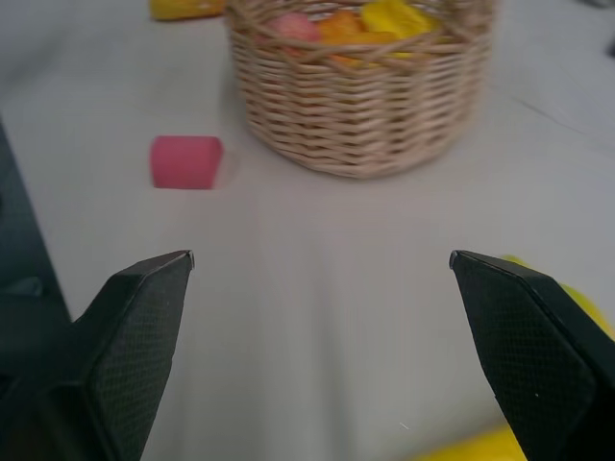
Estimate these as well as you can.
Q1. Find the basket. Give the pixel, then the depth in millimetres.
A1. x=360, y=107, 227 millimeters

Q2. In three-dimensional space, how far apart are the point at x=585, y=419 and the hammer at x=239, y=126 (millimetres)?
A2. I don't see a hammer.

